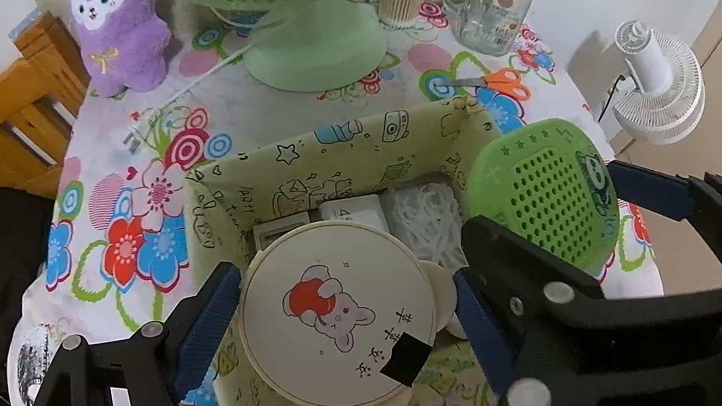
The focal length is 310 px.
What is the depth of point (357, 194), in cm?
23.7
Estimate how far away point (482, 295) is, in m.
0.088
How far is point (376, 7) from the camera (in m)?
0.395
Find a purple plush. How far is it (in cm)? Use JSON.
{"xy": [123, 39], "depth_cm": 26.2}
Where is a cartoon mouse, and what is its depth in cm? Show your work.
Location: (317, 299)
Edges: (297, 283), (354, 328)
Size in pixels = sqrt((354 - 297)**2 + (328 - 283)**2) = 73 px
Real size ~ 2.6 cm
Depth = focal length * real size / size in pixels = 310 * 2.6 / 73 = 11.0 cm
